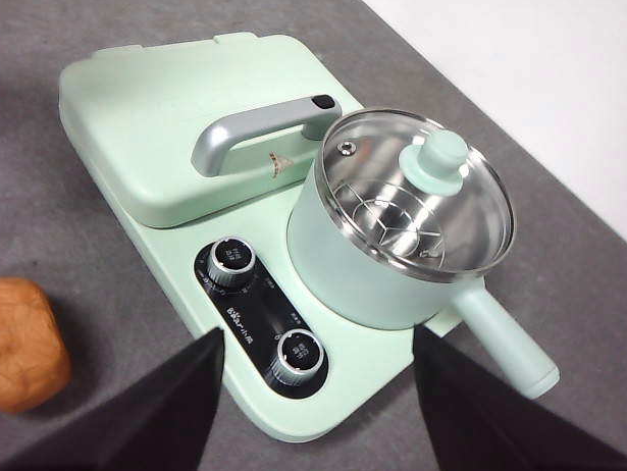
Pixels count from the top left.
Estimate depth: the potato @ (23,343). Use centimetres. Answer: 28.7 cm.
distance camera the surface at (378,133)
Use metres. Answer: Estimated at 0.372 m.
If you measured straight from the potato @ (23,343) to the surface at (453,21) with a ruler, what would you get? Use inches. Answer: Estimated: 27.6 in.
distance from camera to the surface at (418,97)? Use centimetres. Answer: 68.4 cm or so.
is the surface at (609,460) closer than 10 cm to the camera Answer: yes
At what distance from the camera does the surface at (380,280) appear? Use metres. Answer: Roughly 0.310 m from the viewpoint.
